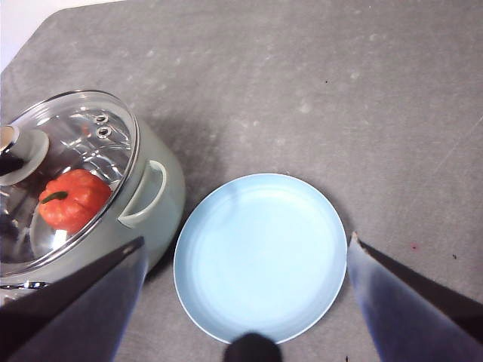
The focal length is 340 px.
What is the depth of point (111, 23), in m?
0.795
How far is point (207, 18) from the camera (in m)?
0.689
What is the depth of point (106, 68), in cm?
69.9
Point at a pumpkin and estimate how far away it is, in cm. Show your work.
Location: (74, 200)
Edge pixels: (48, 223), (94, 175)
Span in the image = sqrt((94 - 48)^2 + (223 - 175)^2) = 66 px
Real span ≈ 7.4 cm
Depth = focal length * real span / span in the image = 340 * 7.4 / 66 = 38.1 cm
